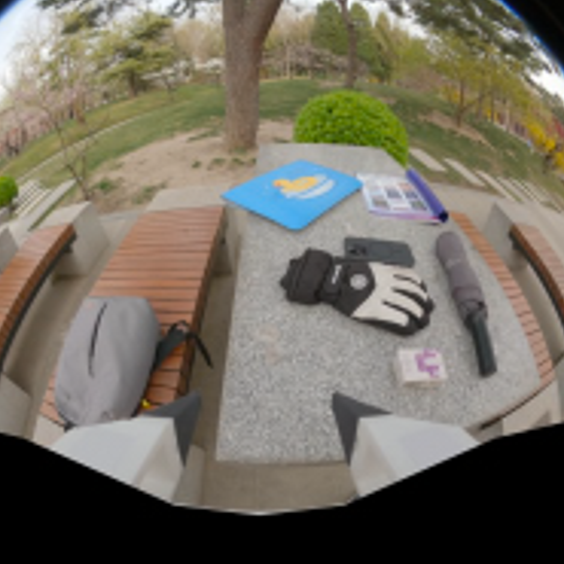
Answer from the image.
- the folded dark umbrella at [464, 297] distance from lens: 38.1 cm
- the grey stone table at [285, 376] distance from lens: 33.7 cm
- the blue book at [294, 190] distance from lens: 64.9 cm
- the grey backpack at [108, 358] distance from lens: 56.1 cm
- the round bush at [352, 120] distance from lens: 162.1 cm
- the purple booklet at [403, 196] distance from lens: 69.4 cm
